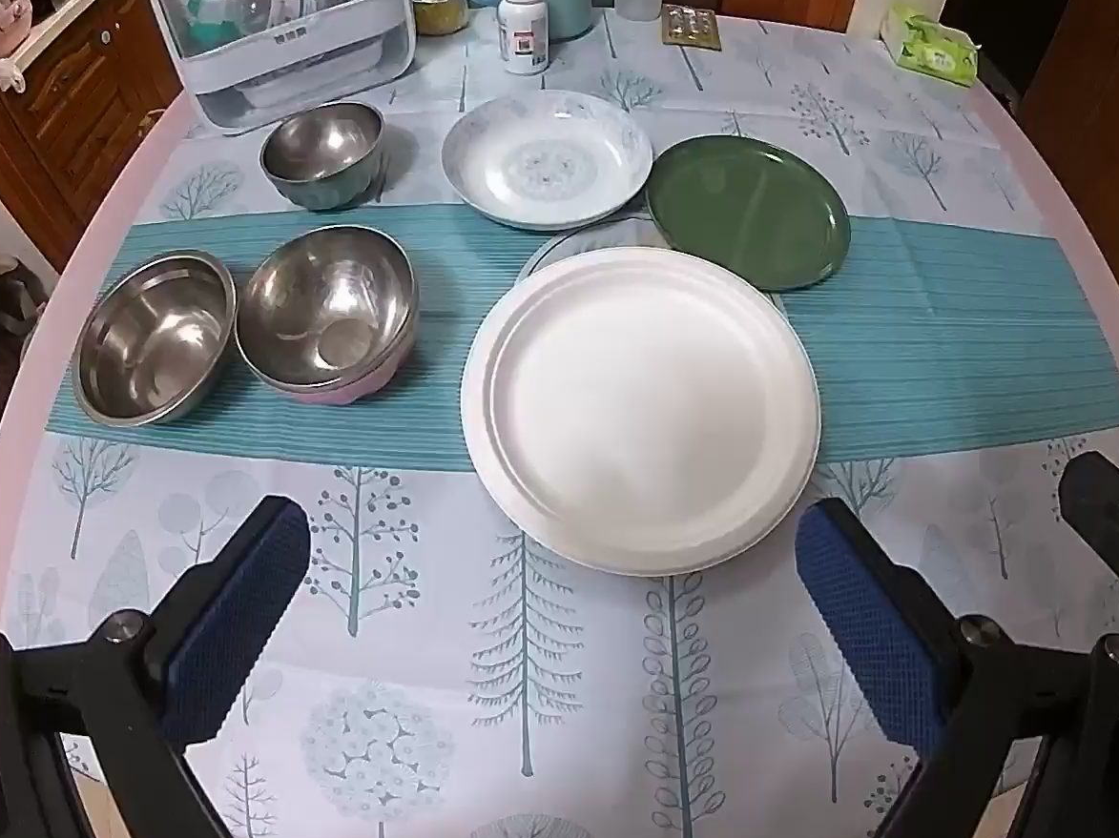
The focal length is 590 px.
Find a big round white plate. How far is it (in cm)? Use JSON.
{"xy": [640, 411], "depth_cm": 37.5}
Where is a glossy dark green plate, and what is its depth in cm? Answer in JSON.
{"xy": [746, 210], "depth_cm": 46.7}
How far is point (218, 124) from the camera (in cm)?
52.6
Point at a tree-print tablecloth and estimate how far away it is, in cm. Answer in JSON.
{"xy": [551, 741], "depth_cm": 26.4}
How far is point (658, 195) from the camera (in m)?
0.463
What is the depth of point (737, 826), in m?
0.229
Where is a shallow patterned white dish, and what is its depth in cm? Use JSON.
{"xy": [545, 159], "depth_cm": 50.5}
